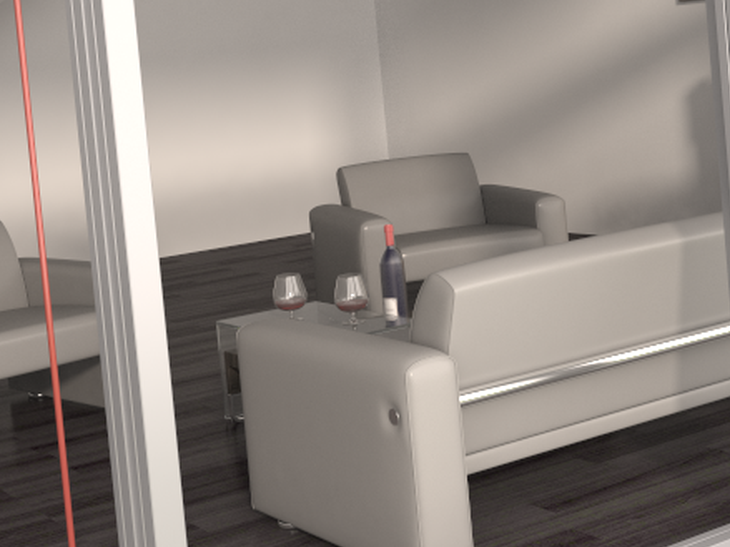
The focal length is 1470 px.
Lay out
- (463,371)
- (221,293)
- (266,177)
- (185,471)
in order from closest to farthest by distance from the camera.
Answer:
1. (463,371)
2. (185,471)
3. (221,293)
4. (266,177)

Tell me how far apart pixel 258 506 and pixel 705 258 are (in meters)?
1.35

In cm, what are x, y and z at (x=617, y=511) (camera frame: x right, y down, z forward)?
(65, 61, 384)

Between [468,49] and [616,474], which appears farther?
[468,49]

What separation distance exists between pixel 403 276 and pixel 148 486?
8.99 ft

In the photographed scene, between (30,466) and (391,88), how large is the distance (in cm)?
609

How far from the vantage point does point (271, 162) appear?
1019 cm

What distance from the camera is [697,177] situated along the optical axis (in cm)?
808

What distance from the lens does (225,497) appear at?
4.32 meters

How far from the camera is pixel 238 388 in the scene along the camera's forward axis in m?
5.17

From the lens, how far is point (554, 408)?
3701mm

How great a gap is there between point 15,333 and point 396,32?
5.85m

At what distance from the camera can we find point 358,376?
3471 mm

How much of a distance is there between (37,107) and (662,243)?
631 cm

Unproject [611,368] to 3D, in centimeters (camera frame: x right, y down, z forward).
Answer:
(62, 24, 371)

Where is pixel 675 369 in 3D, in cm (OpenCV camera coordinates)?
(82, 25, 391)

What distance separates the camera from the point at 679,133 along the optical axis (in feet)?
26.7

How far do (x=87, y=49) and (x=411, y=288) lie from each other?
206 inches

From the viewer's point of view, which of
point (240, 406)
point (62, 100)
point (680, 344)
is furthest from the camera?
point (62, 100)

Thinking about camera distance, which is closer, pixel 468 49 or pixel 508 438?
pixel 508 438

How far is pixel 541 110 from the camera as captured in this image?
913cm

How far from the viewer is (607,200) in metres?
8.75

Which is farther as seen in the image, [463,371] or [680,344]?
[680,344]
